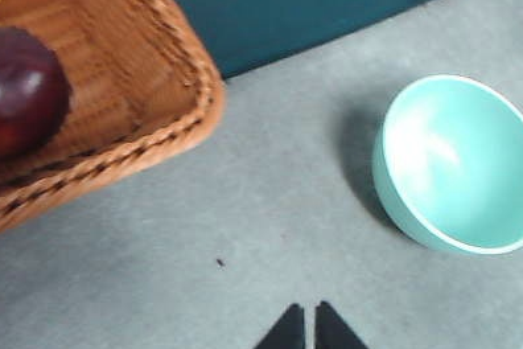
What distance is the basket seen at 101,97 from the robot's fingertips? Roughly is fine.
Answer: 0.27 m
